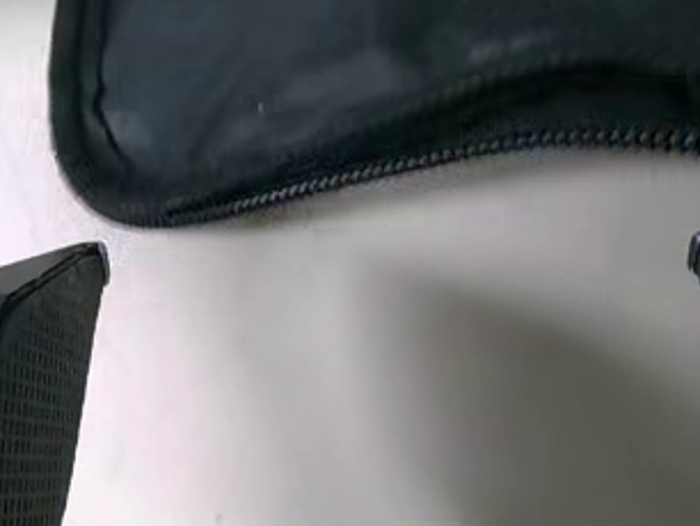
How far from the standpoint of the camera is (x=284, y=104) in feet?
0.472

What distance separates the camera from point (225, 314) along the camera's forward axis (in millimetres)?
147

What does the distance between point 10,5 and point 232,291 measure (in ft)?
0.358

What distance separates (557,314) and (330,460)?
3.8 cm

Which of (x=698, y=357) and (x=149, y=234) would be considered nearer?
(x=698, y=357)

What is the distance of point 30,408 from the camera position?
7.9 cm

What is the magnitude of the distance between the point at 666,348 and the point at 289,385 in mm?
55

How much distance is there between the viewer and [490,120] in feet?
0.403

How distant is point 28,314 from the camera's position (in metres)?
0.079

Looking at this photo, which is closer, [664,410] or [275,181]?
[664,410]

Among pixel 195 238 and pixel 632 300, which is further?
pixel 195 238

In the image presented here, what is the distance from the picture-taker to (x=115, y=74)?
17.4 centimetres

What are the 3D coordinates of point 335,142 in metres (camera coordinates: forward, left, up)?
(0.135, 0.002, 0.018)

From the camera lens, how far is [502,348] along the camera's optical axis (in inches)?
4.78

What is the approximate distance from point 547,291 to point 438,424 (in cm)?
2.3

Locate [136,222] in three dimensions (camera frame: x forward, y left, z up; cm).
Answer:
(15.8, 3.8, 0.7)

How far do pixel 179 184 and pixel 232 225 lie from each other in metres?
0.011

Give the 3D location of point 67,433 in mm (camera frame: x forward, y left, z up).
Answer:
(91, 29, -17)

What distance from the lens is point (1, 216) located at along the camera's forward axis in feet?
0.605

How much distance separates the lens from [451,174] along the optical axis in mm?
133

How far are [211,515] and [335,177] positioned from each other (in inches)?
2.09
